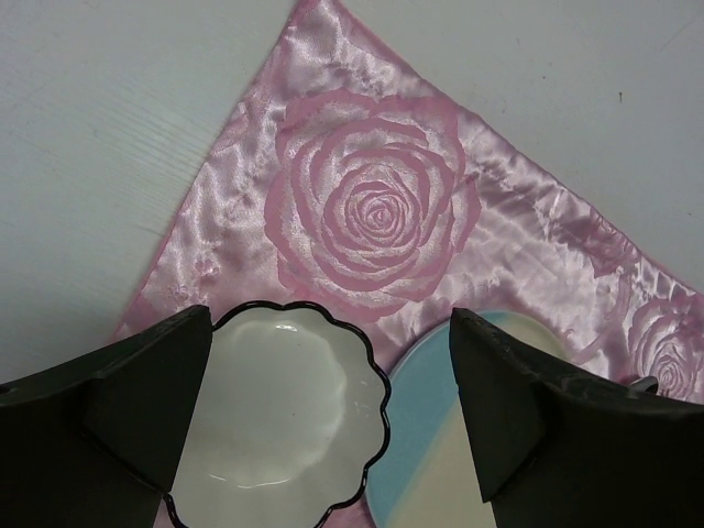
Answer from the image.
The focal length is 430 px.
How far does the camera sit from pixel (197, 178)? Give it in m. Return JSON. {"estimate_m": 0.255}
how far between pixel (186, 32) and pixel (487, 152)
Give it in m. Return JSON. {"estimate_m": 0.219}
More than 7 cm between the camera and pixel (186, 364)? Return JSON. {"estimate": true}
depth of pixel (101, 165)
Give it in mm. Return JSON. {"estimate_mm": 240}
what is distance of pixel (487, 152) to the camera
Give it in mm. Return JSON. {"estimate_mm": 321}
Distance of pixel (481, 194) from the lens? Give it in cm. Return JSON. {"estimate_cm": 32.9}
